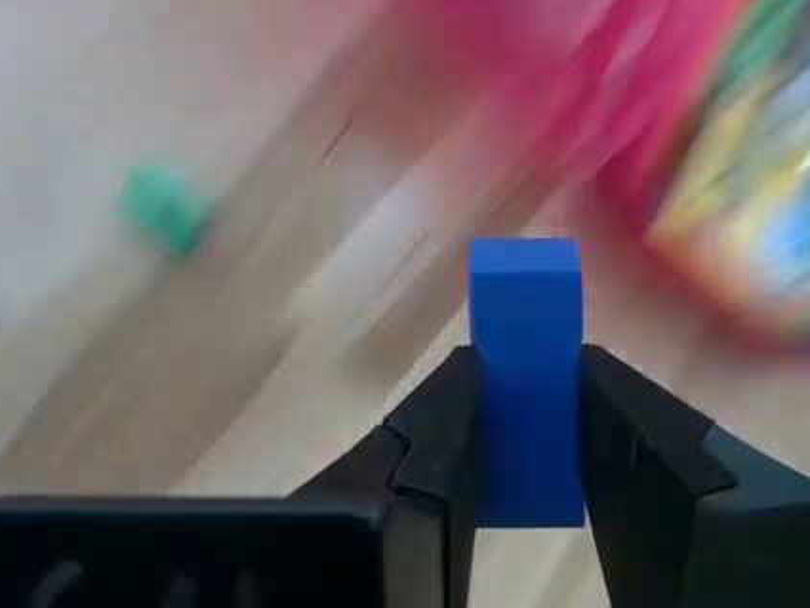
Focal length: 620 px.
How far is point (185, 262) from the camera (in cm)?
17.4
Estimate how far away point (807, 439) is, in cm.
29.6
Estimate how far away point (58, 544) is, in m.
0.03
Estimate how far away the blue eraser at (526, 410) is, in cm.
10.1
